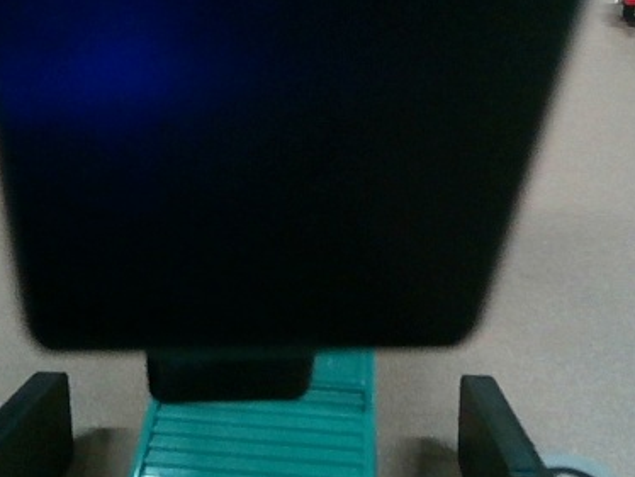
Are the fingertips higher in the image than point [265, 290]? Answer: no
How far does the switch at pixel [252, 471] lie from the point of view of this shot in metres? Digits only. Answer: 0.113
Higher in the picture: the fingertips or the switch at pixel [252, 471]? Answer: the fingertips
